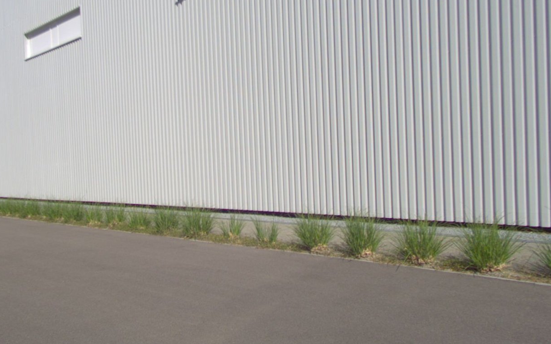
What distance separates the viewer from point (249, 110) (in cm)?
1039

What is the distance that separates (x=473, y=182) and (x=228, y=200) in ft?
17.5

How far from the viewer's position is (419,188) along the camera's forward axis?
839 cm

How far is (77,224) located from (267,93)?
18.2 ft

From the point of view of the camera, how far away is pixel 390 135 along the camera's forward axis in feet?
28.1

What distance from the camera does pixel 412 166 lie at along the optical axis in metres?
8.41

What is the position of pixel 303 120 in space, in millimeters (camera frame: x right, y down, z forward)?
(555, -1050, 9601)

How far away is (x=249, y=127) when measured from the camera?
10.4 metres

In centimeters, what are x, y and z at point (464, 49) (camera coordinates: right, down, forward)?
(305, -195, 783)

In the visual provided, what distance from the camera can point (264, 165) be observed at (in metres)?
10.2

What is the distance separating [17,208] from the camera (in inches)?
488

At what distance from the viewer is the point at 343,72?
356 inches

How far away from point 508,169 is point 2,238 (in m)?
9.85

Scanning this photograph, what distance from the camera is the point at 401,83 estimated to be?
27.6 ft

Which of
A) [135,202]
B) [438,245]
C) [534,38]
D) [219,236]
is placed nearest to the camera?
[438,245]

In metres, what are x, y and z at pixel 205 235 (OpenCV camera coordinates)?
(-1.28, 1.13, 8.13)

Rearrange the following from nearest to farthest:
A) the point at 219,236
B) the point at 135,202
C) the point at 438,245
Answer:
the point at 438,245
the point at 219,236
the point at 135,202

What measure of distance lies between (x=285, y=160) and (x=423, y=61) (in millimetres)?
3306

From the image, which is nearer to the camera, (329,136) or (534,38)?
(534,38)

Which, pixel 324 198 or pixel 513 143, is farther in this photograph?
pixel 324 198

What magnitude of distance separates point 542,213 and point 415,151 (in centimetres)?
205

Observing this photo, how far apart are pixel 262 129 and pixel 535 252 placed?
588cm
